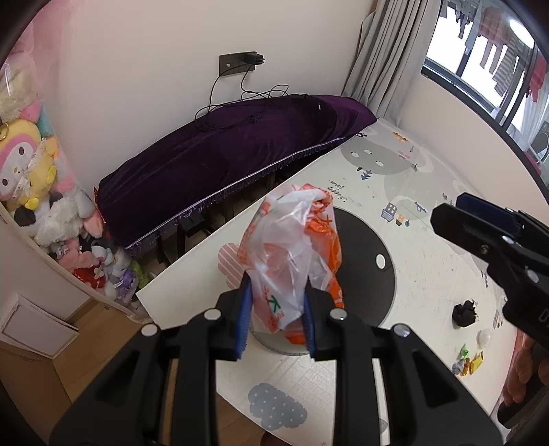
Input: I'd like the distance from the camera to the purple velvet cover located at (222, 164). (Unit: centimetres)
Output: 60.1
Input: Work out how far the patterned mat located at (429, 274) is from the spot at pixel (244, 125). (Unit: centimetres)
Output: 83.8
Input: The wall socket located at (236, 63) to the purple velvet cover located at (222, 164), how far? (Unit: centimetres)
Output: 41.9
